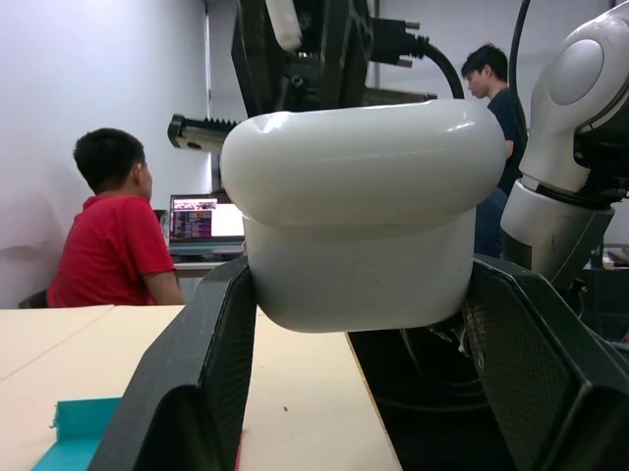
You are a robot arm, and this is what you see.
Out of the spot at (229, 337) and the spot at (568, 76), closest to the camera is the spot at (229, 337).
Depth-wise, the spot at (615, 197) exceeds the spot at (441, 235) by 18.4 cm.
The spot at (71, 404) is farther from the camera than the spot at (495, 286) by 23.7 cm.
Measured from the camera, the spot at (232, 326) is 7.3 cm away.
The estimated distance from the spot at (568, 76) to the spot at (441, 235) is 24.5 cm.
The estimated distance from the spot at (495, 286) to the spot at (229, 337) is 5.3 cm.
